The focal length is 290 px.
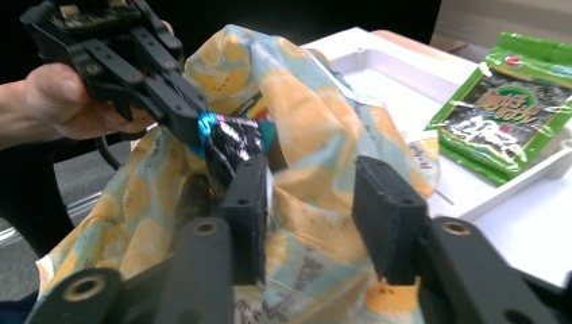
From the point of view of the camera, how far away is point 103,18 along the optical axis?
184 millimetres

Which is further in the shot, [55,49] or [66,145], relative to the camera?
[66,145]

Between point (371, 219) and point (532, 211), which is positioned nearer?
point (371, 219)

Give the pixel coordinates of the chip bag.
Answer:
(232, 143)

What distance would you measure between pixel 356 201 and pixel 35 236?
0.579 m

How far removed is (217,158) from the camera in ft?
0.509

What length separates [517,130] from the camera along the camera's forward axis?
0.962 ft

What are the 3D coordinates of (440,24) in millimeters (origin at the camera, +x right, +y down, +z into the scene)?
(845, -744, 1588)

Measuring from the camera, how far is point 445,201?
282 millimetres

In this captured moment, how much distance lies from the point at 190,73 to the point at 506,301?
19.5cm

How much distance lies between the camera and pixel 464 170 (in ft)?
1.010

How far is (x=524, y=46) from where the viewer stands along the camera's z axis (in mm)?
319

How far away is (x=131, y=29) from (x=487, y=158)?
0.333 m

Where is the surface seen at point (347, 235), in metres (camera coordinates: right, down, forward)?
(0.025, 0.029, 0.116)

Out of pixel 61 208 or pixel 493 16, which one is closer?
pixel 61 208

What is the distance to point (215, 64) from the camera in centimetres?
18.6

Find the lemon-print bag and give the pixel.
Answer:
(317, 154)

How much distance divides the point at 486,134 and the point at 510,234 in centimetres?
11.0

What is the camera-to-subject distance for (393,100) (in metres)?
0.425
